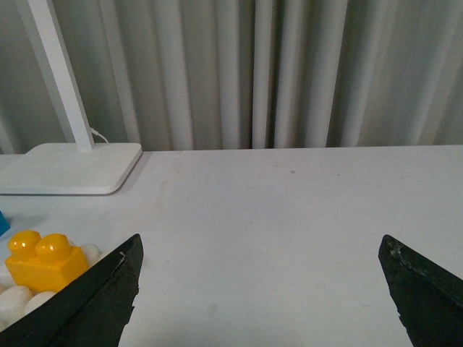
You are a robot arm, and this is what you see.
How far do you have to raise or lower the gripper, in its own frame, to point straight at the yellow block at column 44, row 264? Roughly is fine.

Down 5 inches

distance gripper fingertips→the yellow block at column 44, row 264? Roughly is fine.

About 9 inches

